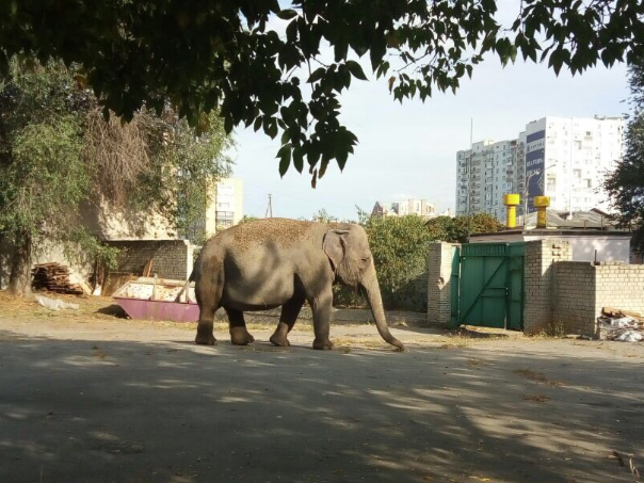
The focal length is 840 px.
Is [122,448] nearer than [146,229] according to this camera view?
Yes

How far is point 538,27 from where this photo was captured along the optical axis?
784cm

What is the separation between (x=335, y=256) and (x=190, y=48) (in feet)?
27.8

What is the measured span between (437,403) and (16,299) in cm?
2054

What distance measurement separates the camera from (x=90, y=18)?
6.66m

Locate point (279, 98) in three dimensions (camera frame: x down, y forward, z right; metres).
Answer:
(-0.88, 5.19, -0.26)

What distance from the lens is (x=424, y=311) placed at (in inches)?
1123

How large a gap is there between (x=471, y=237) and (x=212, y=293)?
746 inches

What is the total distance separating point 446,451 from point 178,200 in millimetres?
23836

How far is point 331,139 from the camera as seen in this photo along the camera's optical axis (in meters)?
4.85

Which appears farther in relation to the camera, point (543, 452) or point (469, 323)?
point (469, 323)

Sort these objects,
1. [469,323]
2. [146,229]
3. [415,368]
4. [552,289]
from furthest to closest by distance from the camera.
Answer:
[146,229], [469,323], [552,289], [415,368]

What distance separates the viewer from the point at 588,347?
52.9 feet

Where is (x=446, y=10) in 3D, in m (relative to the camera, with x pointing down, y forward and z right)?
(-2.54, 9.22, 1.36)

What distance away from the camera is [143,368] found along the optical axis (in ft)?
33.7

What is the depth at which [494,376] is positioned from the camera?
34.7 ft

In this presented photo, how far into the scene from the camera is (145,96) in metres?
6.42

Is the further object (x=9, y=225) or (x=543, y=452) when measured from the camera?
(x=9, y=225)

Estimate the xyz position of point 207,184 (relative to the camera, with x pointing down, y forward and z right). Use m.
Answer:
(-1.95, 29.03, -3.96)

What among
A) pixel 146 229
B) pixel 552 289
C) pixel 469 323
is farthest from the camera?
pixel 146 229

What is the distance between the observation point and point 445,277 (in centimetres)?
2427

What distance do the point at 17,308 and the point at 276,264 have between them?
540 inches

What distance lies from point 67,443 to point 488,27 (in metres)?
5.96
